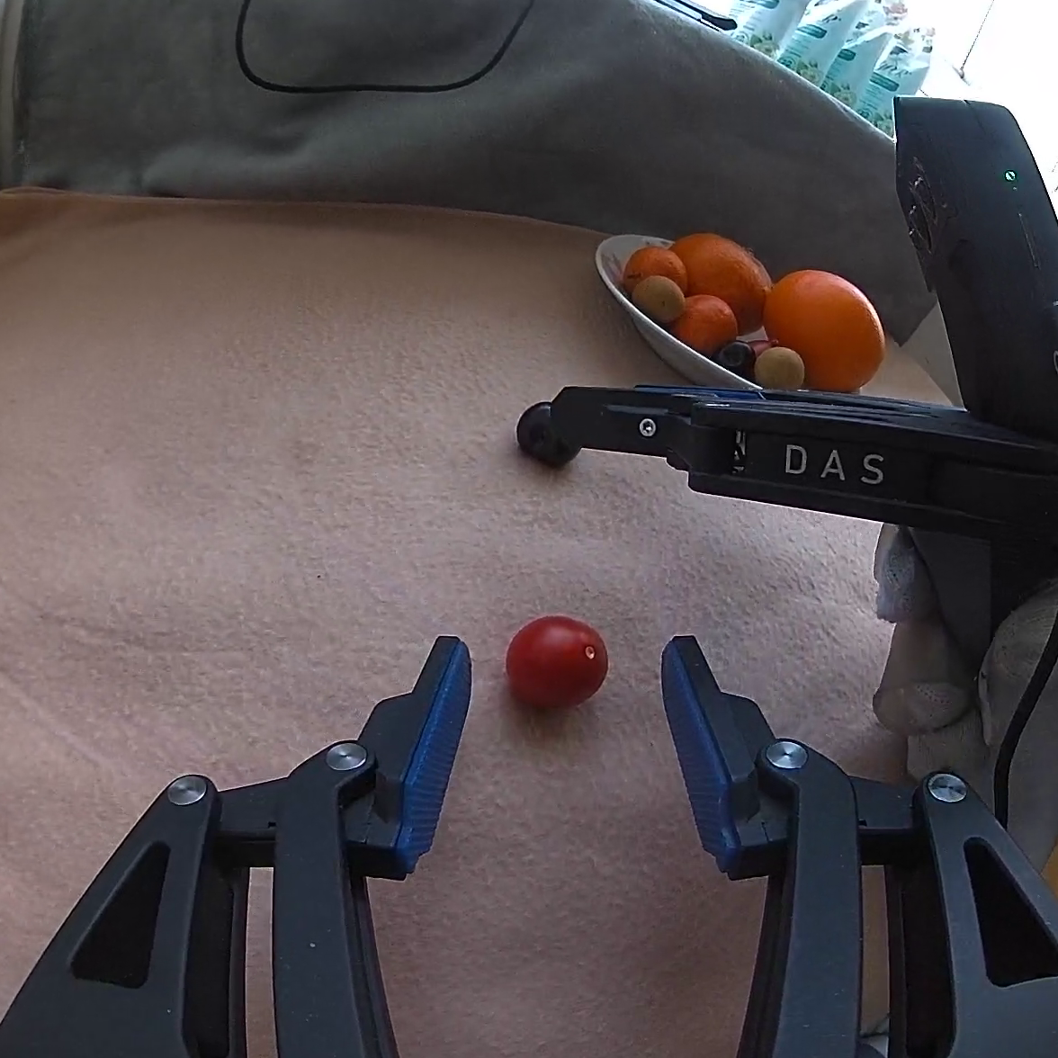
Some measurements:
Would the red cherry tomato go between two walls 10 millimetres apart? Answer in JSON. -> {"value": false}
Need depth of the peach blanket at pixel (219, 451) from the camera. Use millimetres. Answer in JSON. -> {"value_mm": 162}
